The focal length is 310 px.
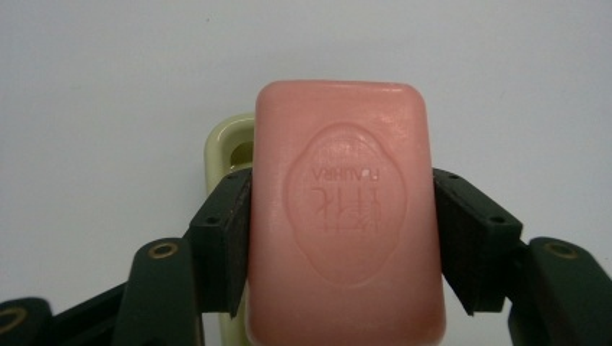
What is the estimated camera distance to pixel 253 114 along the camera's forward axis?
0.508 feet

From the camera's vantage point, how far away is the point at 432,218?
3.26 inches

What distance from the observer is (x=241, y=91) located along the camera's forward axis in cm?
19.9

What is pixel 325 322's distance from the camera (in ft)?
0.24

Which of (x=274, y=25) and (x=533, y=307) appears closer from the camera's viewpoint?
(x=533, y=307)

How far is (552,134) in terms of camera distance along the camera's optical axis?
7.75 inches

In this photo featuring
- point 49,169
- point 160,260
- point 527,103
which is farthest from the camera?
point 527,103

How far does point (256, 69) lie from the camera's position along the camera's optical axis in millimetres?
207

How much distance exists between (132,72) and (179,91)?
0.117 feet

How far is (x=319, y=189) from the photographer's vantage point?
81 millimetres

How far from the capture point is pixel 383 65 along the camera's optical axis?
0.21 meters

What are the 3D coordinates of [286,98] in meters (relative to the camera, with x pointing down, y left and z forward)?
(-0.021, 0.005, 0.087)

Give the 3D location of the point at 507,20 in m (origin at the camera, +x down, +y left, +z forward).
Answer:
(-0.117, -0.156, 0.238)

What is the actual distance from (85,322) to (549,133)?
9.72 inches

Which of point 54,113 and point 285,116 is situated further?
point 54,113

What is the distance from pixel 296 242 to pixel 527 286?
5.0 centimetres

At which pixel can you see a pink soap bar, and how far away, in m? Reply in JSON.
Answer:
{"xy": [345, 216], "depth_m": 0.079}

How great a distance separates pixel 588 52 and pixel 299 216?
0.28 meters

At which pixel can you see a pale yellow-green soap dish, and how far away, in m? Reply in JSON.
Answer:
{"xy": [225, 147], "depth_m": 0.151}
